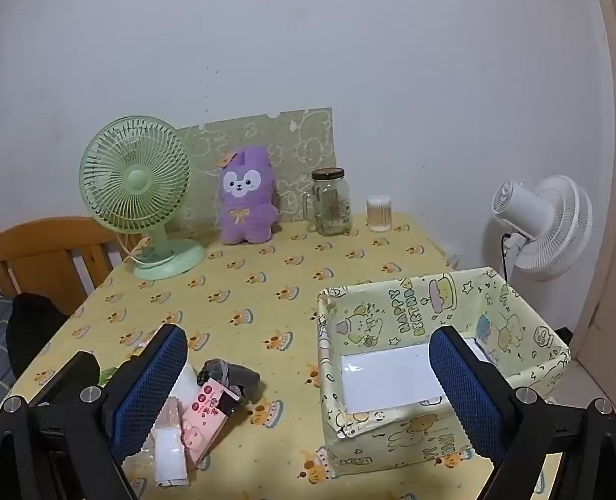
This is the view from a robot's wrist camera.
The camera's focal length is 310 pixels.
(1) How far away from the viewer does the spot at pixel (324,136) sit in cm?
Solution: 72.7 centimeters
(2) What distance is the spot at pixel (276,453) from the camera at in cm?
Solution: 24.4 centimeters
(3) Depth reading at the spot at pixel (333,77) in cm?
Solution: 66.6 centimeters
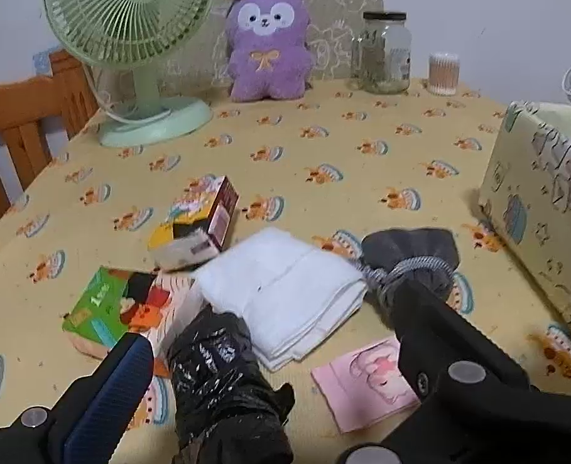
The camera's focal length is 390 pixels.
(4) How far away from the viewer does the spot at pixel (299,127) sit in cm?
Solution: 48.2 centimeters
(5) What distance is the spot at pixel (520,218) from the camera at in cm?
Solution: 22.8 centimeters
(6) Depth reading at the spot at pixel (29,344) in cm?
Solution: 20.9 centimeters
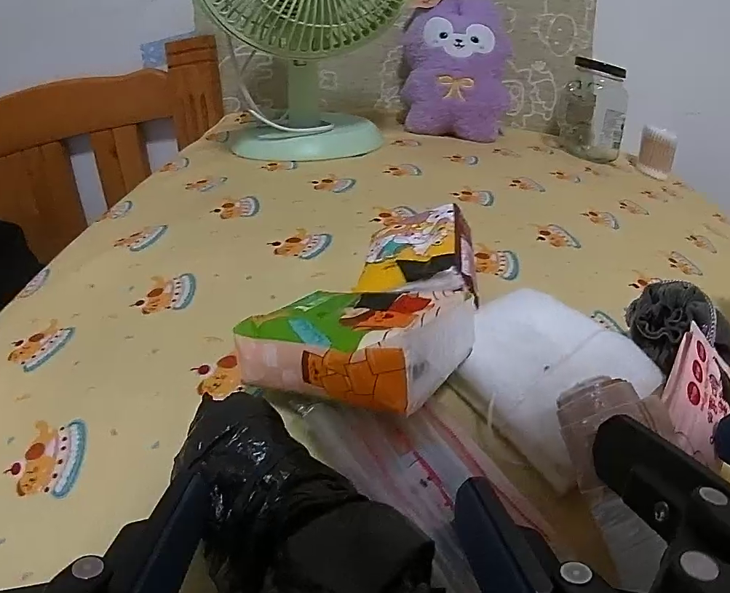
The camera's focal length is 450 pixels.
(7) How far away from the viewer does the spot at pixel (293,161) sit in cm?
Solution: 43.5 centimeters
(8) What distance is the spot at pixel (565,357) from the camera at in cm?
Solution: 15.9 centimeters
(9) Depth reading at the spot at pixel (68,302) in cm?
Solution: 22.3 centimeters
